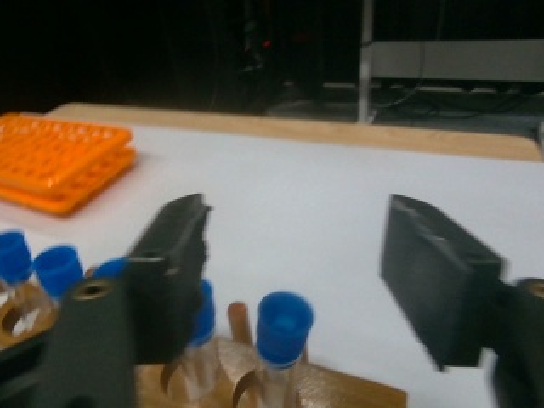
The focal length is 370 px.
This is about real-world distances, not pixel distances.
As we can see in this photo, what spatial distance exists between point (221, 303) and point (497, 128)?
177.6 cm

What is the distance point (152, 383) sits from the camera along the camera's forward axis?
0.441 ft

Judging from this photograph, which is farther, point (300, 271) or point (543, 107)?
point (543, 107)

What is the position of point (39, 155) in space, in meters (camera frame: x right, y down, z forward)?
(-0.256, -0.053, 0.395)

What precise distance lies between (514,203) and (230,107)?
59.84 inches

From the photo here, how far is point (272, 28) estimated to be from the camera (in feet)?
6.700

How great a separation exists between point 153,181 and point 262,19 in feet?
6.150

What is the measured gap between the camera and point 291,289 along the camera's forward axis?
0.273m

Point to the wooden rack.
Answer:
(153,374)

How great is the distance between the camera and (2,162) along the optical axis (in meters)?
0.389

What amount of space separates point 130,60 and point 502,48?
1.483 meters

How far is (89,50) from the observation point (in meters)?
1.516

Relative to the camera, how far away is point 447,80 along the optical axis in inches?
77.40

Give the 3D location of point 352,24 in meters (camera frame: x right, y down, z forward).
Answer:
(0.427, -0.951, 1.969)

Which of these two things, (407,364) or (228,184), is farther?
(228,184)

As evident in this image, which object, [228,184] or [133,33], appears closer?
[228,184]

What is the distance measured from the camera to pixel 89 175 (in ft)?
1.293

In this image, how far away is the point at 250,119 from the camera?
1.866ft
